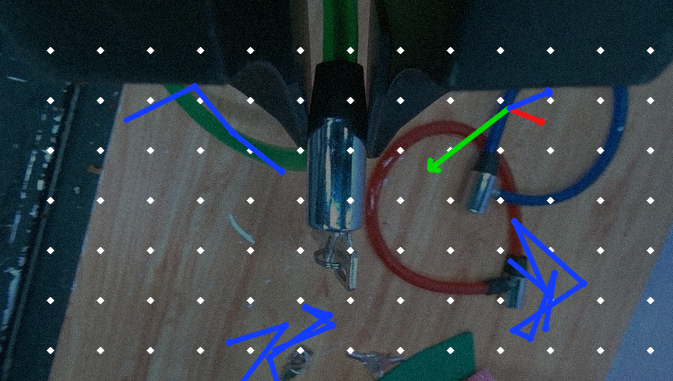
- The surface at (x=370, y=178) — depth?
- 31.8 cm or so.
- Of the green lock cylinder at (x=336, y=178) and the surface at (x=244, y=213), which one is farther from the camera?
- The surface at (x=244, y=213), I'd say.
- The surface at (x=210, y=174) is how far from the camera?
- About 27.5 cm.
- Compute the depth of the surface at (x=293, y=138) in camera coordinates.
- Close to 12.5 cm.
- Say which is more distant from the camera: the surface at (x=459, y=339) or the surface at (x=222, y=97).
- The surface at (x=459, y=339), I'd say.
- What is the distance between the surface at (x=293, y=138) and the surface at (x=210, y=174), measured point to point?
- Somewhere around 17.1 cm.
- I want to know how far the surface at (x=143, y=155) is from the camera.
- Looks like 25.6 cm.
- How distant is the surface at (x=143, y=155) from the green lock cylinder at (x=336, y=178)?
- Roughly 20.2 cm.
